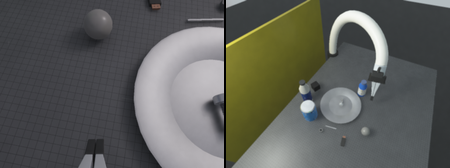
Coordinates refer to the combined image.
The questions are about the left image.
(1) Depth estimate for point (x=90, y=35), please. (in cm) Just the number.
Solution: 25.9
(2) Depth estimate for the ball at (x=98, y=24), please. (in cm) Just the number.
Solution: 24.4
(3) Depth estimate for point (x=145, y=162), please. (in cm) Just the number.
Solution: 21.3
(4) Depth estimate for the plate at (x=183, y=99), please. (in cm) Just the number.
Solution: 24.0
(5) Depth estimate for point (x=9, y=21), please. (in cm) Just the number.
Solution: 29.0
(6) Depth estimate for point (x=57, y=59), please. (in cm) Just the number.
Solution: 26.4
